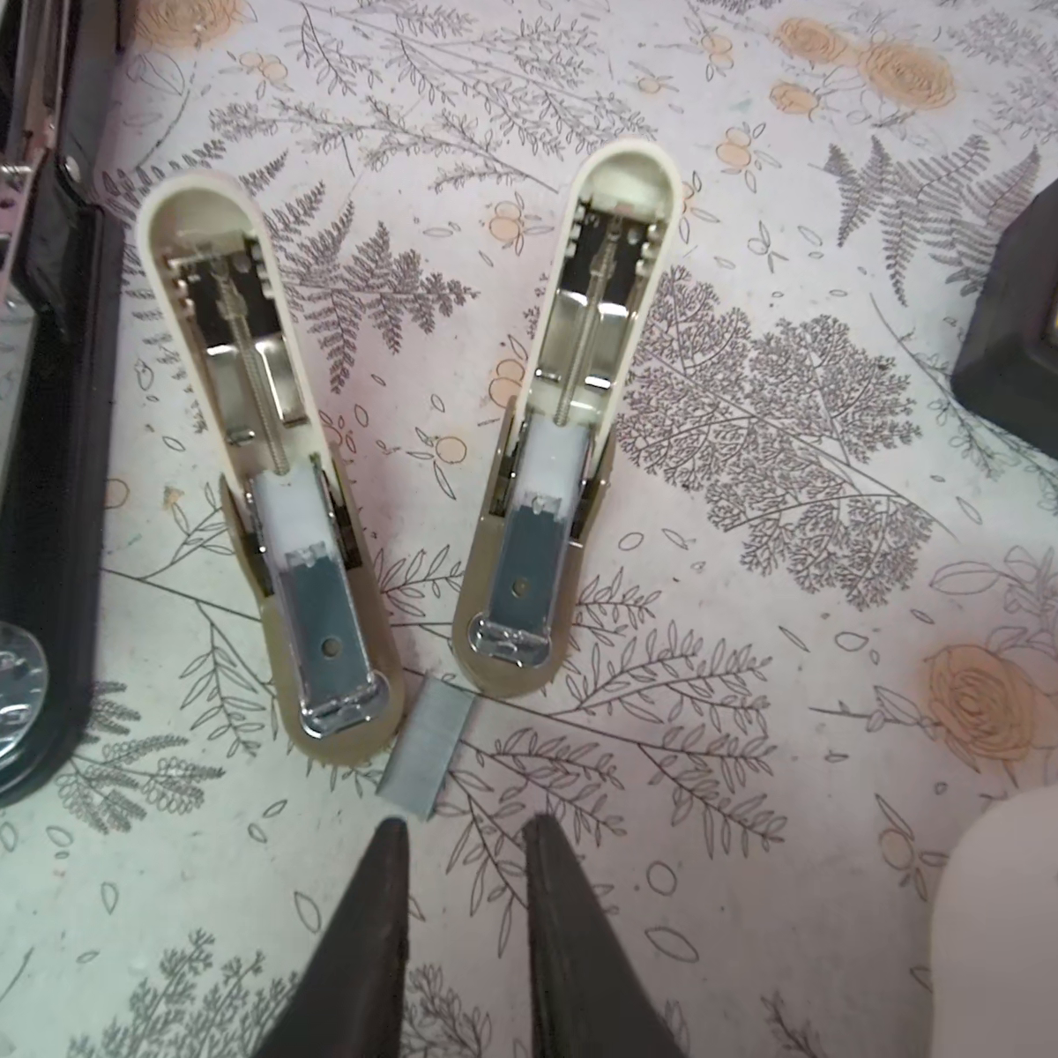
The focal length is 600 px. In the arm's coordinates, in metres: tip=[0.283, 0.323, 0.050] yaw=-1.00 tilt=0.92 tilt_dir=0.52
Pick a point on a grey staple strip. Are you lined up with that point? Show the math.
Grey staple strip: pixel (416, 769)
Spot straight below the gripper: (449, 843)
Error right in the image ≈ -0.007 m
Error up in the image ≈ 0.014 m
Image right, in the arm's axes = (cos(yaw), sin(yaw)) = (cos(-1.00), sin(-1.00)) = (0.540, -0.841)
Image up, in the arm's axes = (-sin(yaw), cos(yaw)) = (0.841, 0.540)
Move = error right × image right + error up × image up = -0.007 × (0.540, -0.841) + 0.014 × (0.841, 0.540) = (0.008, 0.013) m
Goal = tip + move = (0.283, 0.323) + (0.008, 0.013) = (0.291, 0.336) m
Length of the move = √(0.008² + 0.013²) = 0.015 m
Lined up (within 0.02 m)? 0.015 < 0.02, so yes
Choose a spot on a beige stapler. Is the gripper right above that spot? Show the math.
Beige stapler: pixel (204, 244)
Spot straight below the gripper: (449, 843)
Error right in the image ≈ -0.046 m
Error up in the image ≈ 0.090 m
Image right, in the arm's axes = (cos(yaw), sin(yaw)) = (cos(-1.00), sin(-1.00)) = (0.540, -0.841)
Image up, in the arm's axes = (-sin(yaw), cos(yaw)) = (0.841, 0.540)
Move = error right × image right + error up × image up = -0.046 × (0.540, -0.841) + 0.090 × (0.841, 0.540) = (0.051, 0.087) m
Goal = tip + move = (0.283, 0.323) + (0.051, 0.087) = (0.334, 0.410) m
Length of the move = √(0.051² + 0.087²) = 0.101 m
Lined up (within 0.02 m)? 0.101 ≥ 0.02, so no
